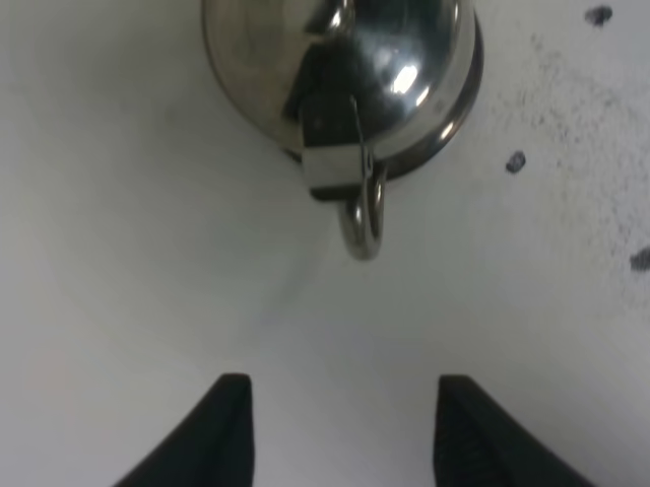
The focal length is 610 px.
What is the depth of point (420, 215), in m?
0.266
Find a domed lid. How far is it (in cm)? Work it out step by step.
Position in the image: (380, 53)
Edges: (217, 76), (443, 76)
Apparent size = 443 - 217 = 226 px
Real size ≈ 6.5 cm
Distance = focal length × real size / apparent size = 610 × 6.5 / 226 = 17.5 cm
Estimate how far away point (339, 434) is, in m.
0.285
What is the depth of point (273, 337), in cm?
28.6
